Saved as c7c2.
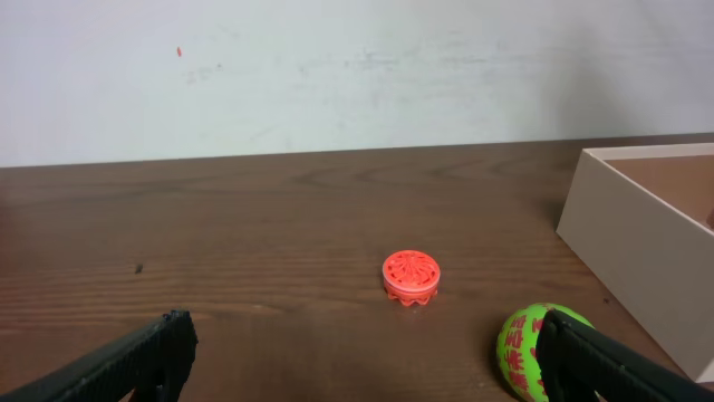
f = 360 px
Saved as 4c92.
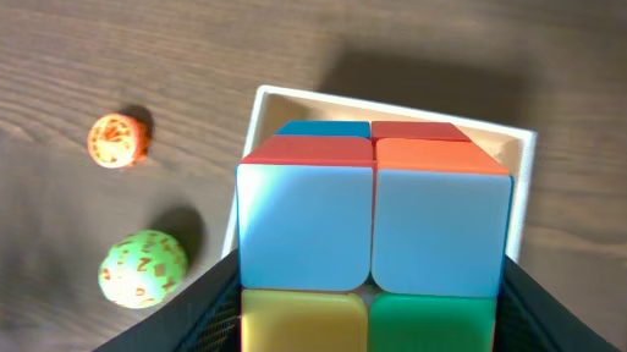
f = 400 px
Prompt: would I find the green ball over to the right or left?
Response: left

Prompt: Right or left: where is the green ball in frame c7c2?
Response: right

